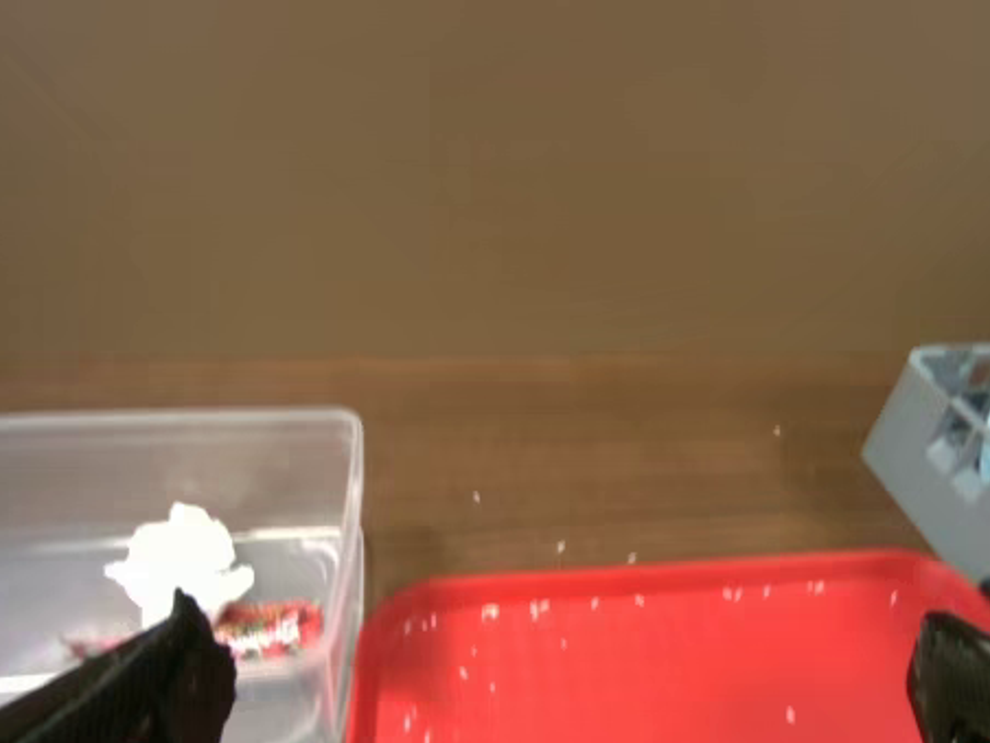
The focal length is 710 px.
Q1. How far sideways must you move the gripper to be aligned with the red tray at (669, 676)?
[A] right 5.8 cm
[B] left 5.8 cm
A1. A

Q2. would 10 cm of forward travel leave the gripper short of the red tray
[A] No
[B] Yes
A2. B

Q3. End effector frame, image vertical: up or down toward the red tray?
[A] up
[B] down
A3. B

